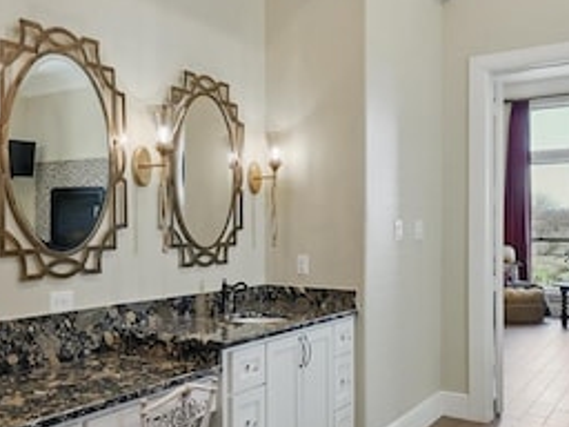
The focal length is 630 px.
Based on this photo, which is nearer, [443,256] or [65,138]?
[65,138]

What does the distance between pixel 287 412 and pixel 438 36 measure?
10.1 ft

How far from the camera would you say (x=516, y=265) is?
33.5 ft

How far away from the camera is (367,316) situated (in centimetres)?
376

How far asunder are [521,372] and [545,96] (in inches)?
208

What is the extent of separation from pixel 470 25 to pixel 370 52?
4.48ft

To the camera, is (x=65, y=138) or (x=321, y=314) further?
(x=321, y=314)

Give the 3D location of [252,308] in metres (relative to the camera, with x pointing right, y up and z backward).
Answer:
(-0.22, -0.58, -3.87)

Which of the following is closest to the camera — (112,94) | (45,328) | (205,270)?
(45,328)

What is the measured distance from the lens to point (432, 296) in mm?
4682

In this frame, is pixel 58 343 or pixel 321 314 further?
pixel 321 314

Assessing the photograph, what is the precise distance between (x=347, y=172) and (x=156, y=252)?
4.15 feet

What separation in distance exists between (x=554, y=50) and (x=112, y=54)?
3.05 metres

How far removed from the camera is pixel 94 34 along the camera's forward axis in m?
2.83

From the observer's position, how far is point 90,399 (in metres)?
2.00

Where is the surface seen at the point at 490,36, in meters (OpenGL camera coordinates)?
(1.40, 1.23, -4.77)

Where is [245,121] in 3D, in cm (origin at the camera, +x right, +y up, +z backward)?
(-26, 56, -394)

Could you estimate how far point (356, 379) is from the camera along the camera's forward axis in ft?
12.3

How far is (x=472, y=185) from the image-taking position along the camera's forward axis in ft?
15.6

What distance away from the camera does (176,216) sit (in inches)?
130

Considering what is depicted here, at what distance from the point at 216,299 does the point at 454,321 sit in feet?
6.69

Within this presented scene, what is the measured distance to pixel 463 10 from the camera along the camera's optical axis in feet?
15.9

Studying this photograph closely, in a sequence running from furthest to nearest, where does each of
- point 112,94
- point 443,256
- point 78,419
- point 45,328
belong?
point 443,256, point 112,94, point 45,328, point 78,419
